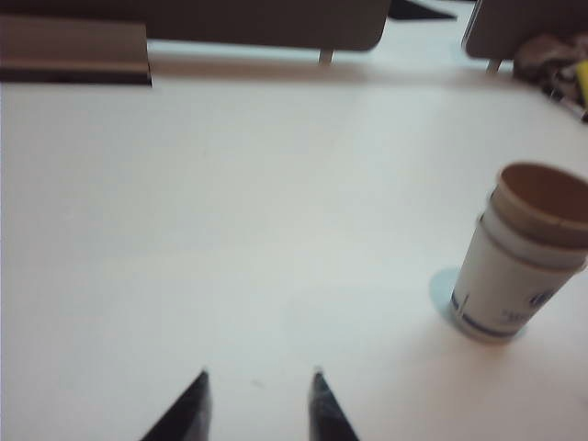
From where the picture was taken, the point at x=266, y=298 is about 32.5 cm away.
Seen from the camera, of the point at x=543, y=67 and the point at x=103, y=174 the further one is the point at x=543, y=67.
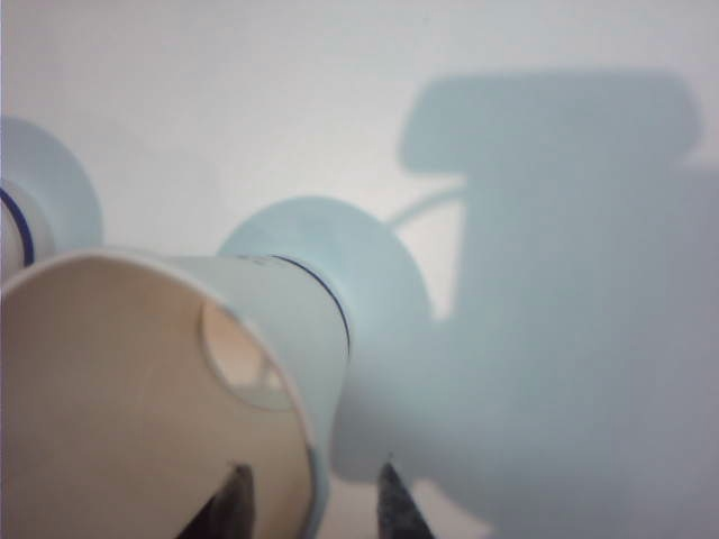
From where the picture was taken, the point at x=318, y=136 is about 16.9 cm away.
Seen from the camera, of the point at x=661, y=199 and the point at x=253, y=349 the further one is the point at x=253, y=349.
